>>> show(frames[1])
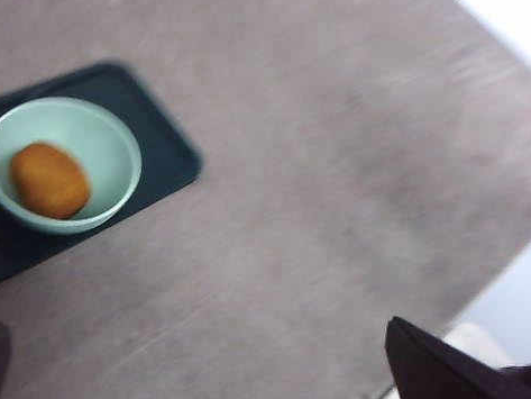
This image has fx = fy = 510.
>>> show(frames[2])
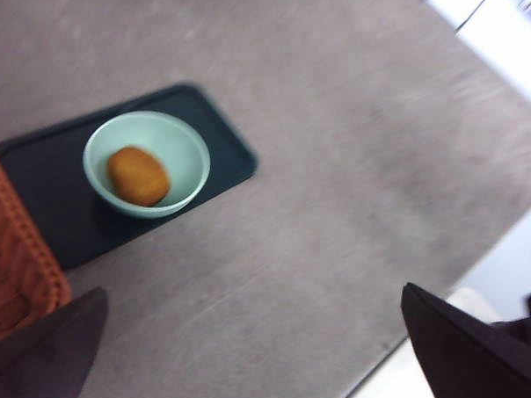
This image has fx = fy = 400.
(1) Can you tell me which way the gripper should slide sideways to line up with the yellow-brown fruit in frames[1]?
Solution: Left
